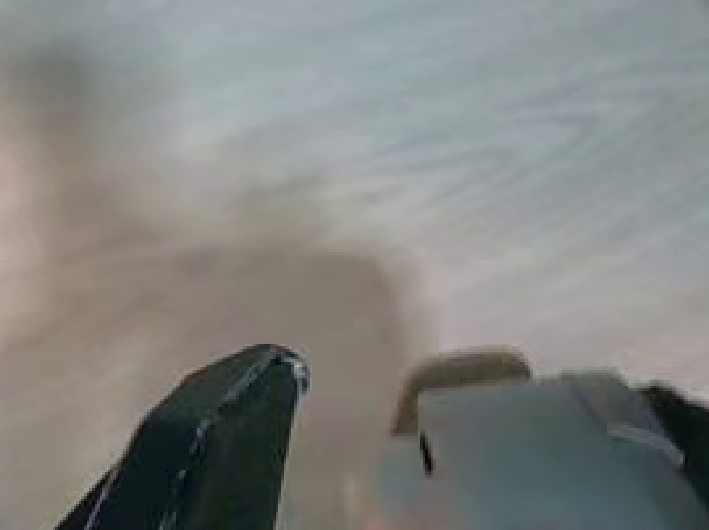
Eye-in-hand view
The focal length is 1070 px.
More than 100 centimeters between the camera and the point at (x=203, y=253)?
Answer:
no
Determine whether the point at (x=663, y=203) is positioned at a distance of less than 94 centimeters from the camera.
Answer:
yes
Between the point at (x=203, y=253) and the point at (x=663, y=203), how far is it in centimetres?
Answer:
23.6 centimeters
